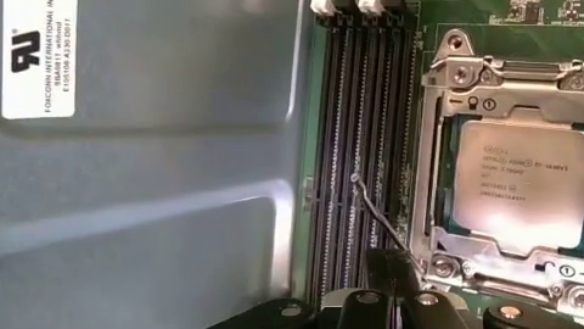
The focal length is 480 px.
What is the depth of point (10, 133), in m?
0.104
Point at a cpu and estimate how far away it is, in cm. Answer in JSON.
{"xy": [522, 182], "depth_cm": 15.9}
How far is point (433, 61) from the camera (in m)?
0.176
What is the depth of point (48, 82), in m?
0.111
